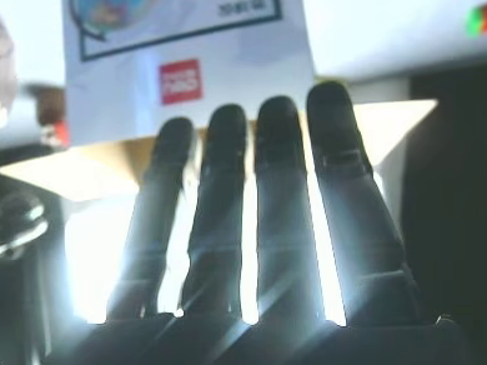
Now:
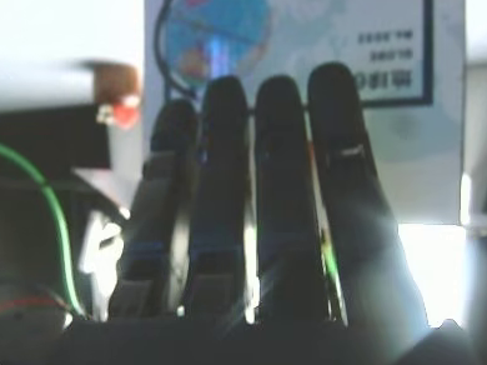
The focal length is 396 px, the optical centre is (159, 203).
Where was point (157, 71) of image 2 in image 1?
[73, 25]
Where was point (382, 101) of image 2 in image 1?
[246, 21]
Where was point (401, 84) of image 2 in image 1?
[258, 7]
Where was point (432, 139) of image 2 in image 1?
[286, 44]
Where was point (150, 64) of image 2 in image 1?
[66, 22]
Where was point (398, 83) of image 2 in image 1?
[256, 7]
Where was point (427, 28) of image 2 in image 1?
out of view
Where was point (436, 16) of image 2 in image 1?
out of view
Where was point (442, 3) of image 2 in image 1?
out of view
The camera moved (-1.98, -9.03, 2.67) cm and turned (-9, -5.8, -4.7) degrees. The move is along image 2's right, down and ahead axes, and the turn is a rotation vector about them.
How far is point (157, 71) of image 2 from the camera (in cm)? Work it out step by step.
Same point in image 1: (73, 25)
Lens distortion: small
Without the rotation = (73, 25) rotated by (9, 5.8, 4.7) degrees = (127, -58)
Shift in y = -58 - 71 = -129 px
Pixels from centre = -58 - 203 = -261 px
Depth = (focal length × move down - pixels from centre × move ahead) / shift = (396 × (-9.03) - (-261) × 2.67) / (-129) = (-3575.88 - (-696.87)) / (-129) = -2879.01 / (-129) = 22.3 cm
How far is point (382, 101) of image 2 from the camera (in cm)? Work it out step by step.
Same point in image 1: (246, 21)
Lens distortion: too large to triangulate
Depth by eye ≈ 18.0 cm
